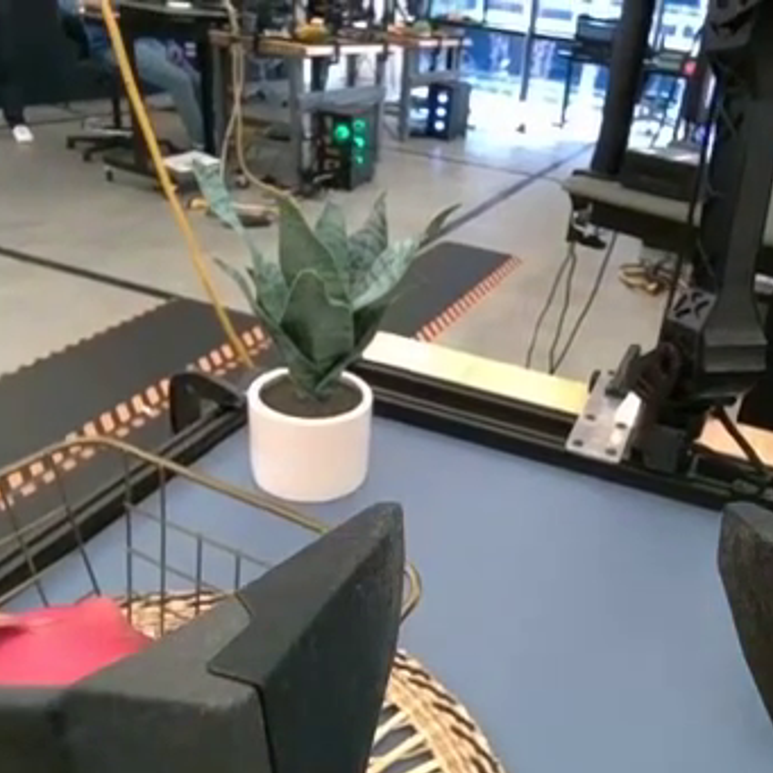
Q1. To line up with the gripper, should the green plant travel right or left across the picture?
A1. right

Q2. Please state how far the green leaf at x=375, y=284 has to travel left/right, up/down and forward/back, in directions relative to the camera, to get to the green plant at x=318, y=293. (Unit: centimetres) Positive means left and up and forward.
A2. 3.2, -1.2, -3.6

